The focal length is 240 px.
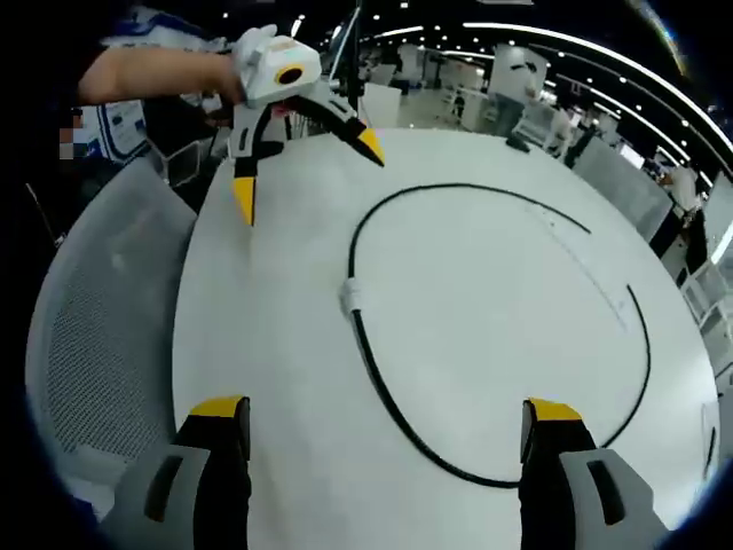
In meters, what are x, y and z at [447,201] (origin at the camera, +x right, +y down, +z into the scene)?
(0.110, -0.129, 0.348)

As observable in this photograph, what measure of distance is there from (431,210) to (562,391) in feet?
0.937

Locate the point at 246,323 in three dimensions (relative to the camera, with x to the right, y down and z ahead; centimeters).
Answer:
(-12.5, 3.8, 21.0)

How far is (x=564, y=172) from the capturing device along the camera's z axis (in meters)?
0.549

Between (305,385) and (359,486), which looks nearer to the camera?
(359,486)

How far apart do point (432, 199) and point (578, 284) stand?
10.07 inches

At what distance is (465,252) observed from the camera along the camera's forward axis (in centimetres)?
27.8

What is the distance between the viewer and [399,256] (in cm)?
27.0

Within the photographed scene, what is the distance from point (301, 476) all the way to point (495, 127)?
3754 mm

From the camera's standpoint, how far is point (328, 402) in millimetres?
171

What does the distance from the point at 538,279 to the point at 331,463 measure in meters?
0.298

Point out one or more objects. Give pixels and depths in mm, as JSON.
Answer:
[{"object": "gland", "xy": [352, 298], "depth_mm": 227}]

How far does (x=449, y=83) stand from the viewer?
3.658 m

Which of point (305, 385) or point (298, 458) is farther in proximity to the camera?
point (305, 385)

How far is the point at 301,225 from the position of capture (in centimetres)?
30.2

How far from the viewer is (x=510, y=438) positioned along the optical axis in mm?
148

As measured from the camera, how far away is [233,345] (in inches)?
7.67
